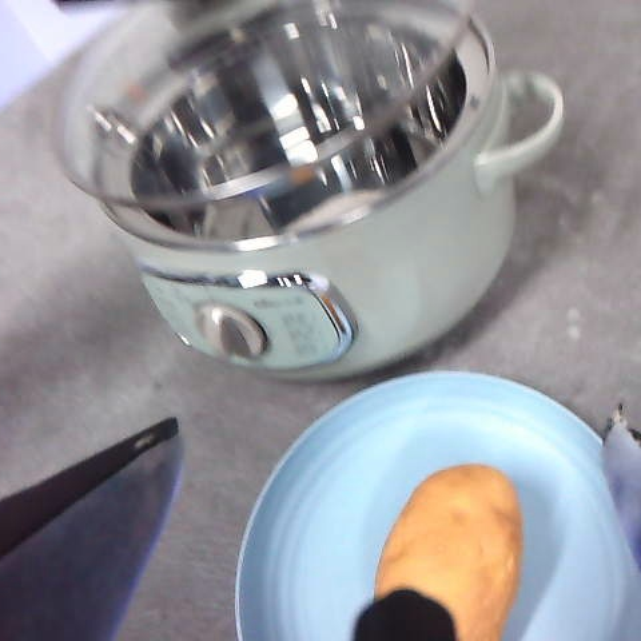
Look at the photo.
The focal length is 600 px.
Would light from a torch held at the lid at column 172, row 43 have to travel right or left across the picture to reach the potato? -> right
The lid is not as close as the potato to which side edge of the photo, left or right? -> right
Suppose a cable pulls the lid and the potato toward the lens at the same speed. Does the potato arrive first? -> yes
